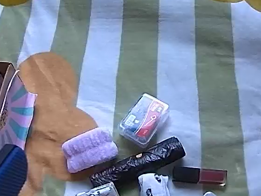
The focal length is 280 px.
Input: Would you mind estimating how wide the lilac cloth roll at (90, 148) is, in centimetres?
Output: approx. 5.0 centimetres
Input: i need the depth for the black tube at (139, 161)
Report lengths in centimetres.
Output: approx. 40.7 centimetres
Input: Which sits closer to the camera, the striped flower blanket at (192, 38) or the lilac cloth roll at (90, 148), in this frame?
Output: the lilac cloth roll
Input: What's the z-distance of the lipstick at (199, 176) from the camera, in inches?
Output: approx. 15.7 inches
